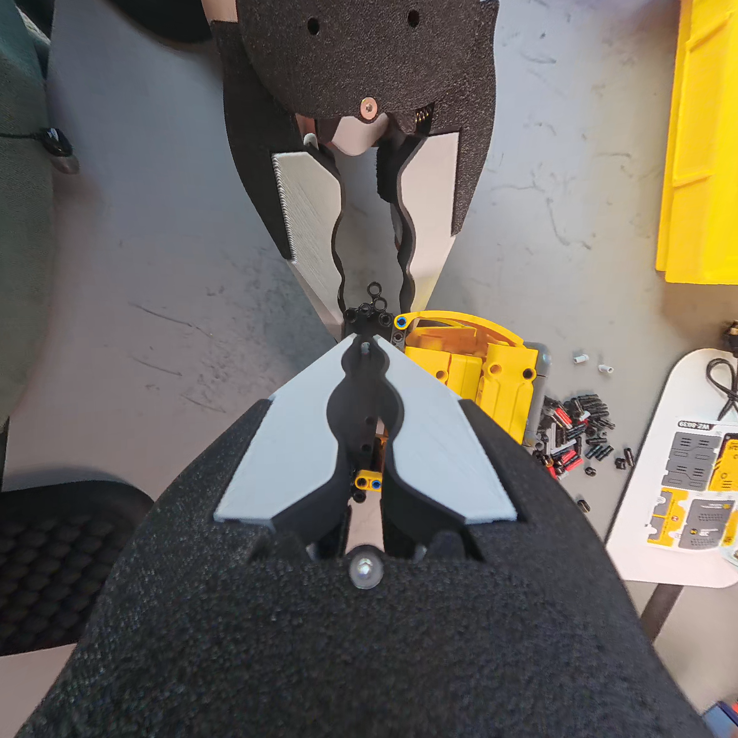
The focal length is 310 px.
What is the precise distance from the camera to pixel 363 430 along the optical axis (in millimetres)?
166

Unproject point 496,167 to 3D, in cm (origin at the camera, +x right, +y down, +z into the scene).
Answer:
(9.0, -14.3, 21.9)

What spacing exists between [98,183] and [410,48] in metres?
0.212

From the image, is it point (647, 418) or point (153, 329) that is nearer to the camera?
point (153, 329)

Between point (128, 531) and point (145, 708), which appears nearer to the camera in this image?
point (145, 708)

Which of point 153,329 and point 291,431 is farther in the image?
point 153,329

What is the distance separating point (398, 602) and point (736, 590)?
1.651 feet

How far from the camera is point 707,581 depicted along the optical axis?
12.14 inches

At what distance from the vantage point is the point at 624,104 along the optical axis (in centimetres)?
21.8

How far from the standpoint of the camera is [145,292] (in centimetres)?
21.4

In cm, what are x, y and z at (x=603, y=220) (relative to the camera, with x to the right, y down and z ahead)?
(17.7, -11.2, 23.3)

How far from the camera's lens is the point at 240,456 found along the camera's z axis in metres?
0.076

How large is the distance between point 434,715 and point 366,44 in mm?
154

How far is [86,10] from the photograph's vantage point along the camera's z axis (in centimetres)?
18.0

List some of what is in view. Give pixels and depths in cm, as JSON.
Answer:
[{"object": "black block", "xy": [367, 315], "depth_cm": 15.9}, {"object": "yellow model", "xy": [479, 371], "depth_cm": 15.8}]

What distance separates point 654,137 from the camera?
0.224m

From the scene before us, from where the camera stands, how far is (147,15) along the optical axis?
178 millimetres

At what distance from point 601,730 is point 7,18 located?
33.6 centimetres
